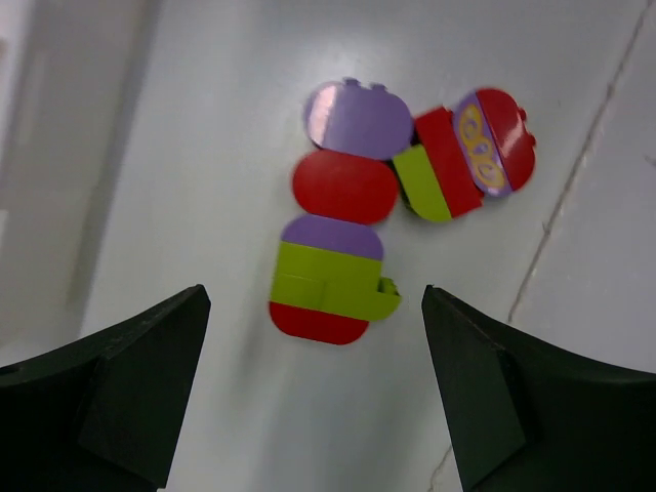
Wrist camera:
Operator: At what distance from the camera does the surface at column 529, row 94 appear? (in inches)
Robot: Approx. 9.9in.
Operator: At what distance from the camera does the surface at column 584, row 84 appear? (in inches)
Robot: Approx. 9.8in.
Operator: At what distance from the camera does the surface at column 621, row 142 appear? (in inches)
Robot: Approx. 9.8in.
